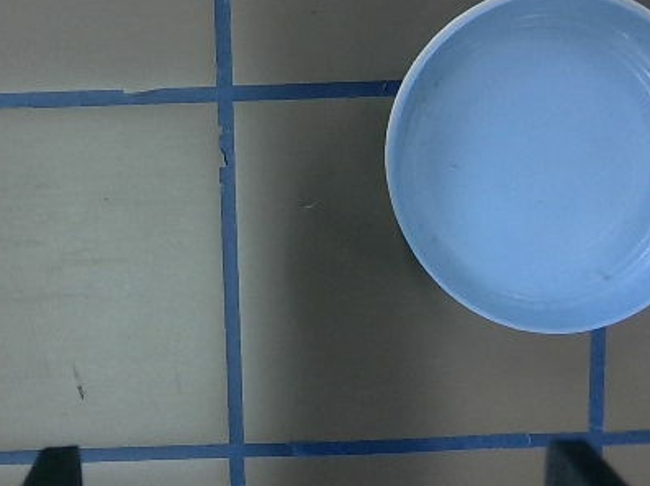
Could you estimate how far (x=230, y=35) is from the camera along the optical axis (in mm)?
459

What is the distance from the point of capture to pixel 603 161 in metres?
0.488

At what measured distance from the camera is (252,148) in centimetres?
47.4

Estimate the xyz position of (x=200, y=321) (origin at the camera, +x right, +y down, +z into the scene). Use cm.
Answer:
(-8.1, 5.1, 49.4)

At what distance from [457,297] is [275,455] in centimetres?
16.3

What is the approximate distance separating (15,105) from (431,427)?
34.1cm

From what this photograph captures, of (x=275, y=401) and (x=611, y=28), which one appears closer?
(x=611, y=28)

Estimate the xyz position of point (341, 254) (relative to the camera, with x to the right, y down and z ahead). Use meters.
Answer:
(0.010, 0.007, 0.494)

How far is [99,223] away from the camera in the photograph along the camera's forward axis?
0.474 metres

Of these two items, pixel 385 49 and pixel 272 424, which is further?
pixel 272 424

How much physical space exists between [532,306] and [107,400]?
28.0 cm

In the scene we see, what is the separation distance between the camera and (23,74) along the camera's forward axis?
0.450m

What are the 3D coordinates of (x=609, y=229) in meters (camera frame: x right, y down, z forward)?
(0.177, -0.009, 0.496)

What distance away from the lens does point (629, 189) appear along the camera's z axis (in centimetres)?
49.3

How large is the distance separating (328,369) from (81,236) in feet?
0.599

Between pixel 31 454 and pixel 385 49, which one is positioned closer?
pixel 385 49

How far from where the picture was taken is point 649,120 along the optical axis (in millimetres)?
483

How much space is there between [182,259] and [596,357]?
0.914 ft

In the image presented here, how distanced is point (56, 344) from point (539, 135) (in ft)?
1.099

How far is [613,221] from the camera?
49.6 centimetres

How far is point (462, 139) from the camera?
0.477 m
